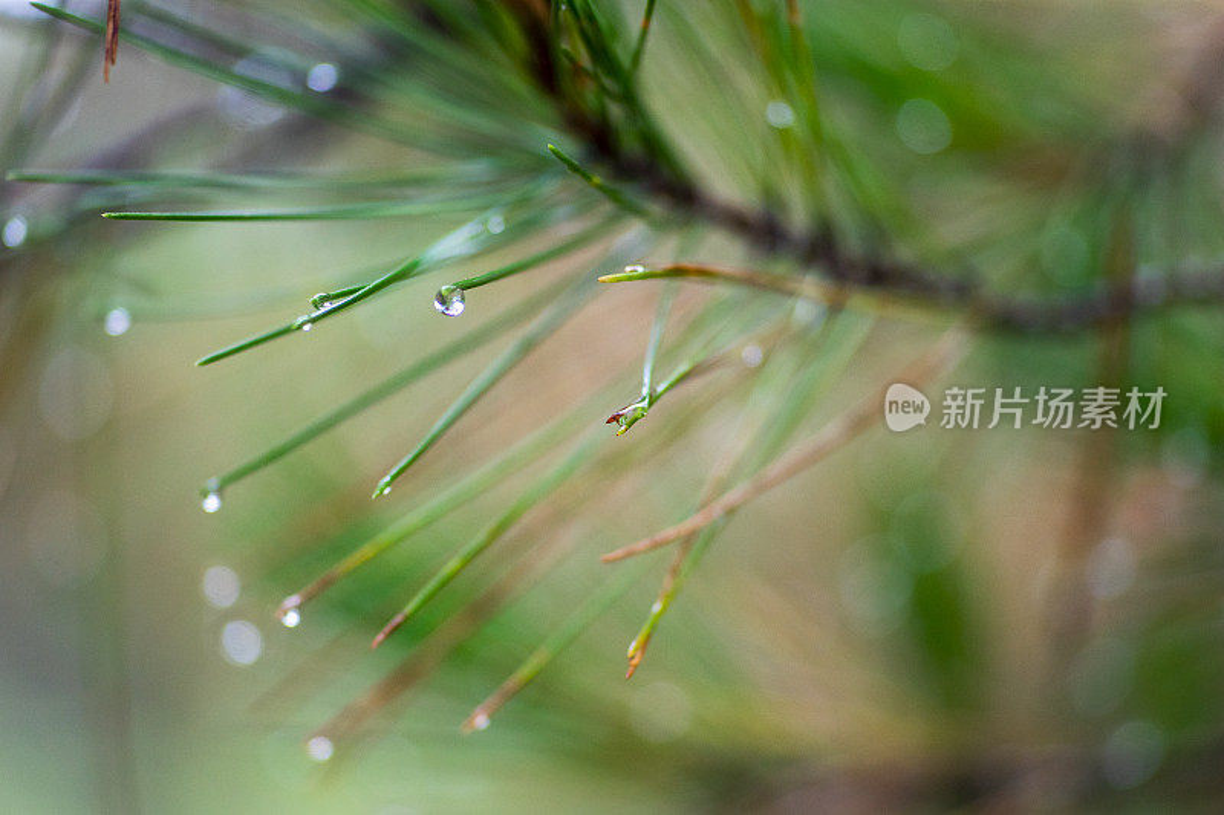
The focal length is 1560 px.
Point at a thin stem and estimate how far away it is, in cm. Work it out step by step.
Location: (341, 211)
Edges: (106, 217), (537, 190)
Span in the image = √((537 - 106)² + (217 - 190)²) = 432 px
Physical span ≈ 6.5 cm
Depth = focal length · physical span / span in the image = 1560 · 6.5 / 432 = 23.5 cm
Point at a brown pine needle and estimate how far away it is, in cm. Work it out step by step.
Location: (802, 451)
Edges: (603, 561), (961, 347)
Span in the image = √((961 - 603)² + (561 - 347)²) = 417 px
Physical span ≈ 7.0 cm
Depth = focal length · physical span / span in the image = 1560 · 7.0 / 417 = 26.2 cm
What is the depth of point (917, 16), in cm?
38.0
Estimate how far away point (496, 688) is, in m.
0.35
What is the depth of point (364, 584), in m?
0.35
